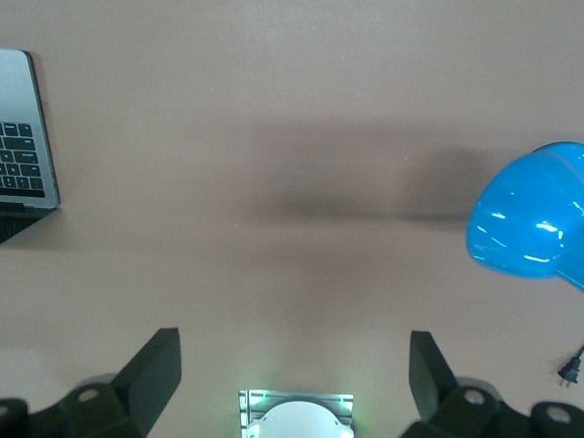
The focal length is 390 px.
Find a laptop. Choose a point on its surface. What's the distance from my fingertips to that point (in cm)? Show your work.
Where the fingertips would meet: at (299, 339), depth ≈ 16.4 cm
Laptop: at (27, 180), depth ≈ 53.6 cm
Forward = object depth - fingertip depth = 53.6 - 16.4 = 37.2 cm
Right of the fingertips ≈ -40.2 cm
Down from the fingertips ≈ -8.4 cm
Total distance = √(forward² + right² + down²) = √(37.2² + (-40.2)² + (-8.4)²) = 55.4 cm
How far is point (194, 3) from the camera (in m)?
0.461
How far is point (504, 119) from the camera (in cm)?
49.9
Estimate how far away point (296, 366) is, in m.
0.648
